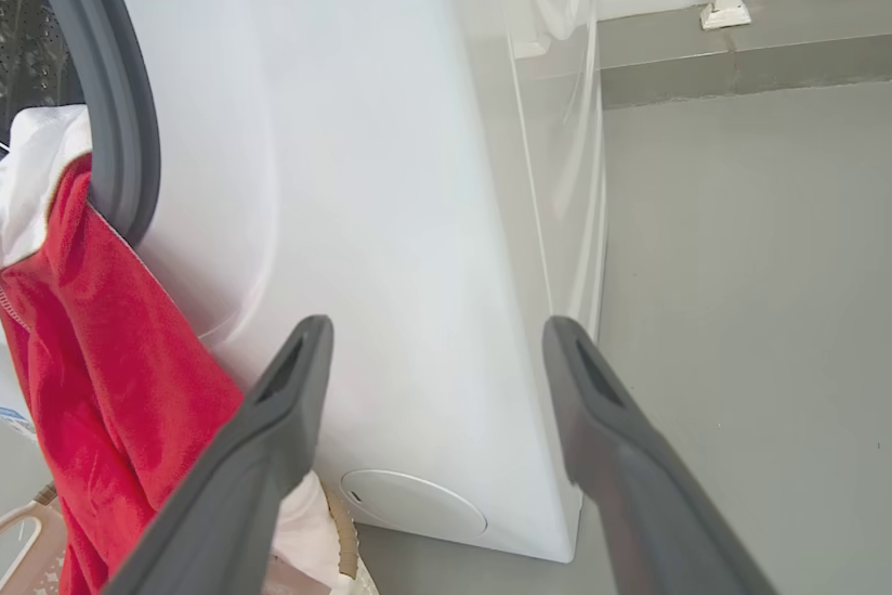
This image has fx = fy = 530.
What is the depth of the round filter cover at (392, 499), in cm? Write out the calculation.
Actual size ≈ 10.9 cm
Opposite edges: (340, 487), (487, 522)
Size in the image = √((487 - 340)² + (522 - 487)²) = 151 px
Depth = focal length × actual size / size in the image = 530 × 10.9 / 151 = 38.3 cm
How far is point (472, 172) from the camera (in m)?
0.182
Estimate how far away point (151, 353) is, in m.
0.288
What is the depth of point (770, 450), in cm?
42.8
